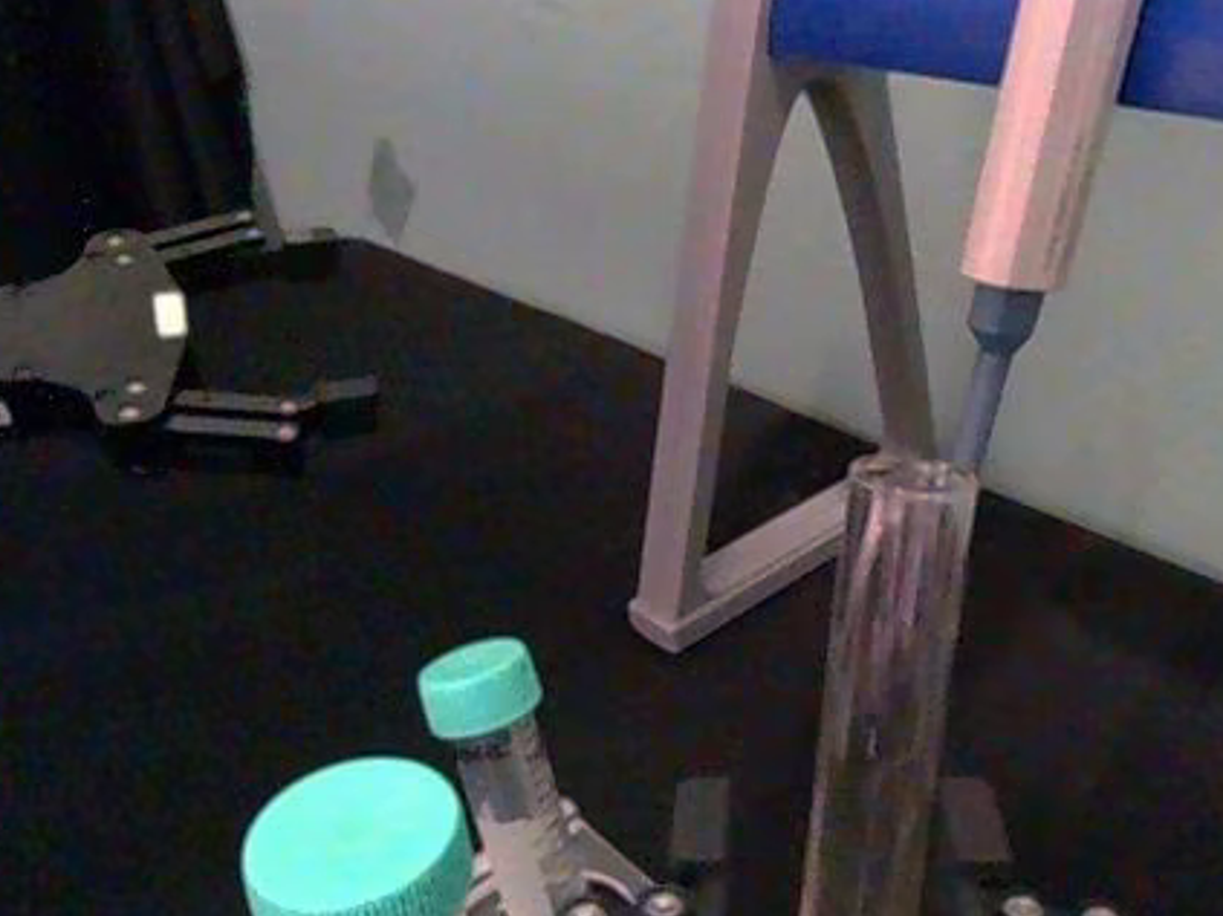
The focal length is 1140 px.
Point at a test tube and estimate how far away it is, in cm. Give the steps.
Location: (909, 504)
Opposite edges: (820, 749), (938, 763)
Size in pixels = sqrt((938 - 820)**2 + (763 - 749)**2) = 119 px
Actual size ~ 1.7 cm
Depth = focal length * actual size / size in pixels = 1140 * 1.7 / 119 = 16.3 cm
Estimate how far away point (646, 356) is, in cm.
64.8
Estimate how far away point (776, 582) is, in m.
0.447
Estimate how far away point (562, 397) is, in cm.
60.4
